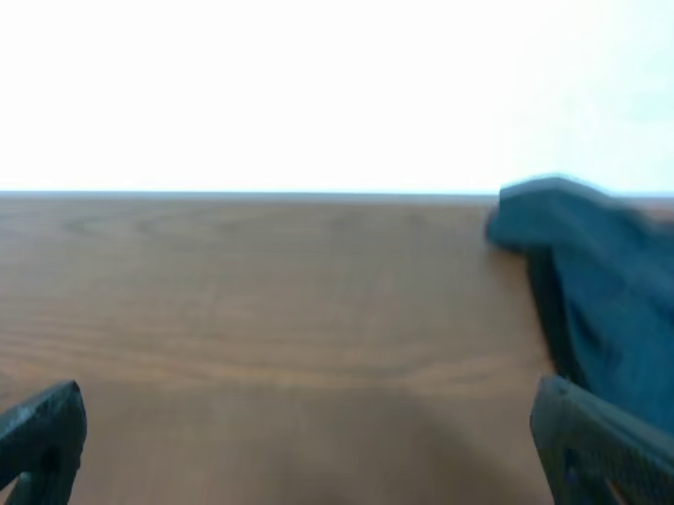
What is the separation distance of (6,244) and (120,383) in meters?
0.293

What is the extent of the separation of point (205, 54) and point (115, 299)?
0.304 metres

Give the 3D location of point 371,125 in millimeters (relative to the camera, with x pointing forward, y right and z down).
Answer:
(571, 42, -158)

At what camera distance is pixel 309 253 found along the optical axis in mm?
492

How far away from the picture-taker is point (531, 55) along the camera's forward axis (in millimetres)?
534

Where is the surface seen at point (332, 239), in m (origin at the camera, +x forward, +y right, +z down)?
(0.519, -0.006, -0.015)

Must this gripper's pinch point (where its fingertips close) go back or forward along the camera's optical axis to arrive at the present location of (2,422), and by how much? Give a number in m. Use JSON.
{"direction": "back", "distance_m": 0.025}

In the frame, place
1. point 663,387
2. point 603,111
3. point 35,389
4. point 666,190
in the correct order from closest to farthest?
point 663,387
point 35,389
point 603,111
point 666,190

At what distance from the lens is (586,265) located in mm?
397

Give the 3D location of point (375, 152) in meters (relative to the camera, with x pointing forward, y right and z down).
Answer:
(0.589, 0.049, -0.129)

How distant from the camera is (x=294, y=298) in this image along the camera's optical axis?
424 millimetres

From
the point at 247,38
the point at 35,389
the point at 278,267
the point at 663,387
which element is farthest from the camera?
the point at 247,38

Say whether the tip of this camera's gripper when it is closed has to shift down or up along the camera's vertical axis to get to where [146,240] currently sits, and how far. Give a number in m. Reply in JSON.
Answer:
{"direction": "up", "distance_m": 0.048}

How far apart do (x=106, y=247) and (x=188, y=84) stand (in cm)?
22.0

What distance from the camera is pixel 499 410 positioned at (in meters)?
0.324

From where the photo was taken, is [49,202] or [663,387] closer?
[663,387]

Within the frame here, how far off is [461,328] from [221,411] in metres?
0.208

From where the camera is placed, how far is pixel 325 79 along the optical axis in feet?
1.773

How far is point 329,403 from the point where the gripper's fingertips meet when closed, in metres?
0.241

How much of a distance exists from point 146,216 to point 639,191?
643mm

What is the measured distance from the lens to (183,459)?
0.926 ft

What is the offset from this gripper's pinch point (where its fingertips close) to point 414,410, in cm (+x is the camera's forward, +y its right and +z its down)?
(22.6, 6.1, 7.5)

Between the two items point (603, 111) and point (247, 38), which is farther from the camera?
point (603, 111)

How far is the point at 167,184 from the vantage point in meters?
0.614

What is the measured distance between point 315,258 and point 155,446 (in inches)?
9.78

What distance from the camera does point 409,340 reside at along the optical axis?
38.2 cm

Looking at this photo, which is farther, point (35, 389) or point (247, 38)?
point (247, 38)
